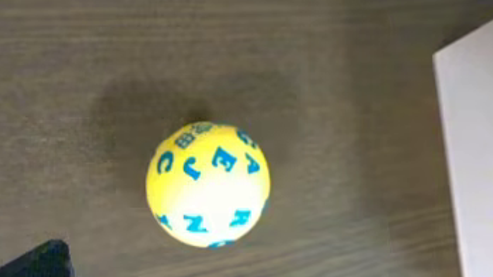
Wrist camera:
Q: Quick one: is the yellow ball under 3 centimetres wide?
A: No.
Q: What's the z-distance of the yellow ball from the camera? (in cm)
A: The distance between the lens and the yellow ball is 22.3 centimetres.
